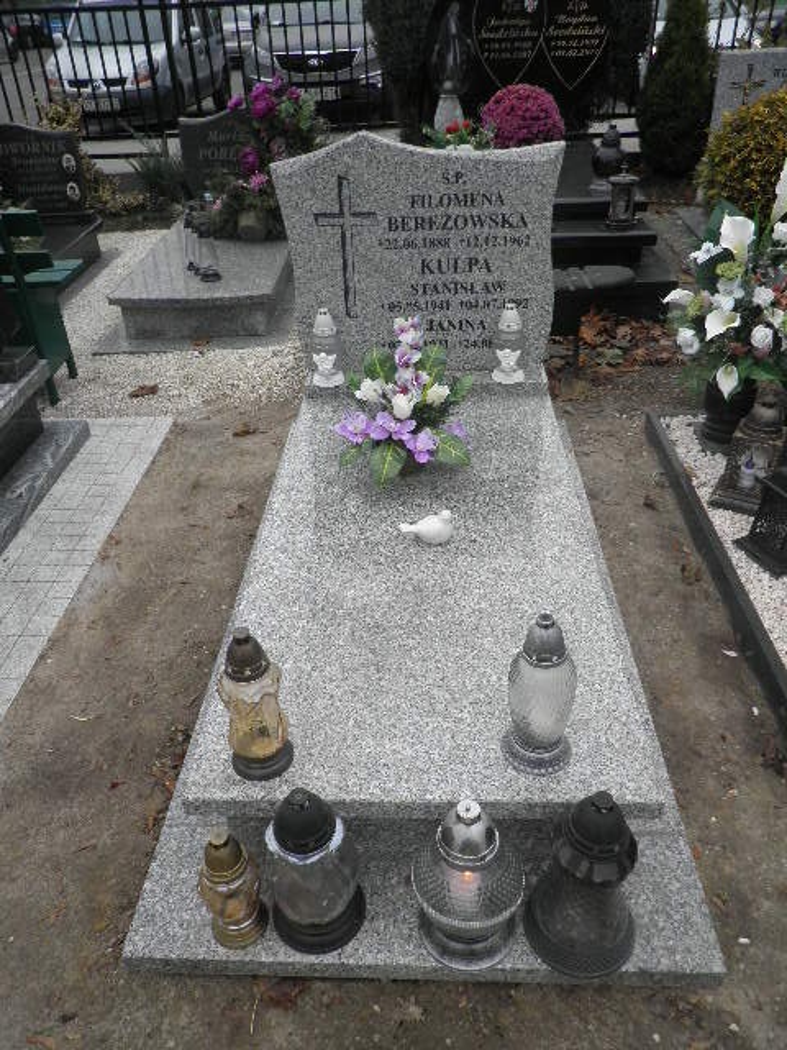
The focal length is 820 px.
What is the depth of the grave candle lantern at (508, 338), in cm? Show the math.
Edge pixels: (505, 304), (508, 385)
Real size ≈ 27.8 cm
Size in the image = √((508 - 505)² + (385 - 304)²) = 81 px
Depth = focal length · real size / size in the image = 820 · 27.8 / 81 = 281.4 cm
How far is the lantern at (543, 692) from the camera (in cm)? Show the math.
Edge pixels: (548, 612), (534, 773)
Real size ≈ 29.1 cm
Size in the image = √((548 - 534)² + (773 - 612)²) = 162 px
Depth = focal length · real size / size in the image = 820 · 29.1 / 162 = 147.3 cm
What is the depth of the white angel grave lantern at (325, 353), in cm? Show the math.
Edge pixels: (327, 307), (327, 389)
Real size ≈ 28.5 cm
Size in the image = 389 - 307 = 82 px
Depth = focal length · real size / size in the image = 820 · 28.5 / 82 = 285.0 cm
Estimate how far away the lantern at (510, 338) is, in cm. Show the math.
Edge pixels: (508, 302), (508, 384)
Real size ≈ 28.3 cm
Size in the image = 384 - 302 = 82 px
Depth = focal length · real size / size in the image = 820 · 28.3 / 82 = 283.0 cm
